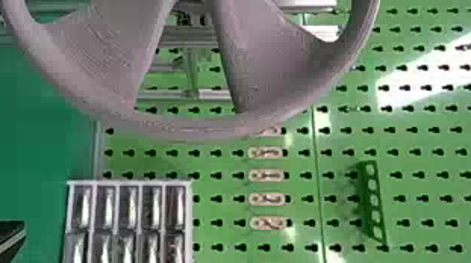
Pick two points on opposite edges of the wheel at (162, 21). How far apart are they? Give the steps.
Physical size ≈ 25.2 cm
Edges: (9, 21), (373, 21)
Size in the image = 373 - 9 = 364 px
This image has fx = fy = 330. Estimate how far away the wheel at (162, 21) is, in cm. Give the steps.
Distance from the camera = focal length * physical size / size in the image = 330 * 25.2 / 364 = 22.8 cm
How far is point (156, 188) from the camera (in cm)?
58.0
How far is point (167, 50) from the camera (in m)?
0.81
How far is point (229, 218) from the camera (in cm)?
70.8
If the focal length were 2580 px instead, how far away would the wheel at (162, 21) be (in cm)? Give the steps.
Distance from the camera = focal length * physical size / size in the image = 2580 * 25.2 / 364 = 178.6 cm
